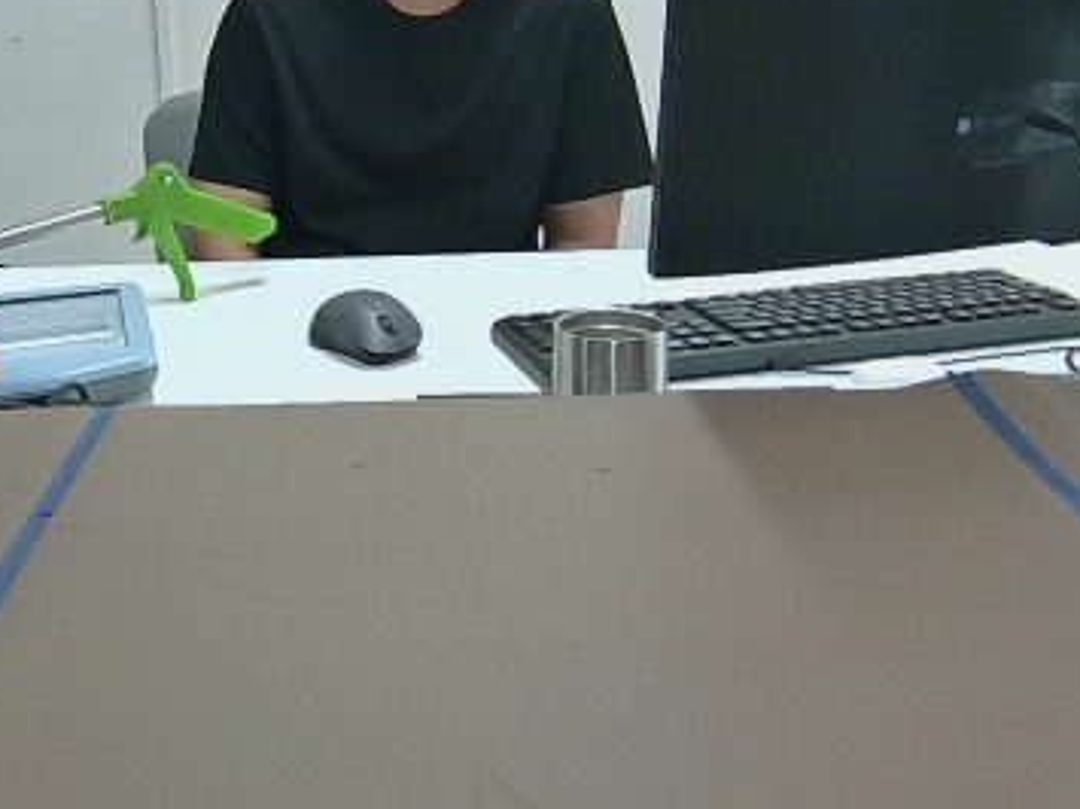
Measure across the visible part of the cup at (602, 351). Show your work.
Actual size ≈ 5.5 cm
Edges: (552, 351), (664, 351)
Size in the image = 664 - 552 = 112 px
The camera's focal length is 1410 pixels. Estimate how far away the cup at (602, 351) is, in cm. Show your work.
Depth = focal length · actual size / size in the image = 1410 · 5.5 / 112 = 69.2 cm
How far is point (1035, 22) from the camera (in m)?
0.750
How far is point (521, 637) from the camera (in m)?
0.449
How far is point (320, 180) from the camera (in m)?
1.518
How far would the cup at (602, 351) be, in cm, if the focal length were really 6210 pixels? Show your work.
Depth = focal length · actual size / size in the image = 6210 · 5.5 / 112 = 305.0 cm
